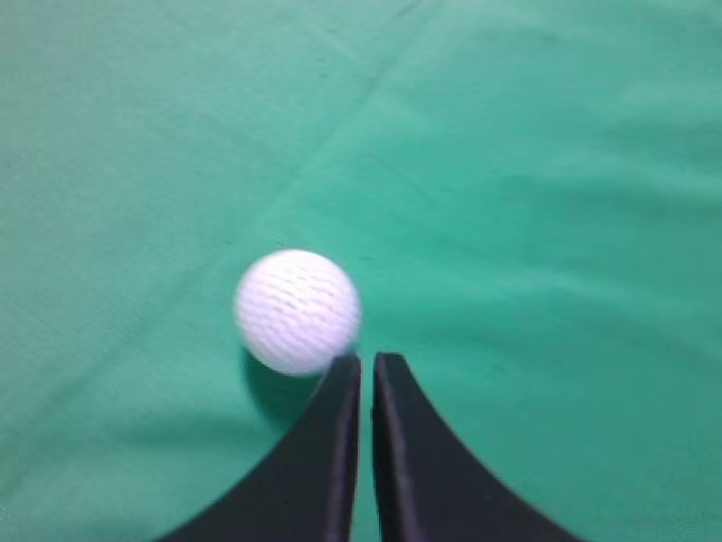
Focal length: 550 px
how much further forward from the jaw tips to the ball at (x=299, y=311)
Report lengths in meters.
0.048
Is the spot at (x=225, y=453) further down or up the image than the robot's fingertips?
down
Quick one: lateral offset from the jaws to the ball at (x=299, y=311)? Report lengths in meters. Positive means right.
-0.021
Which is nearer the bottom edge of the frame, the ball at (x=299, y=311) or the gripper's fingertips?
the gripper's fingertips
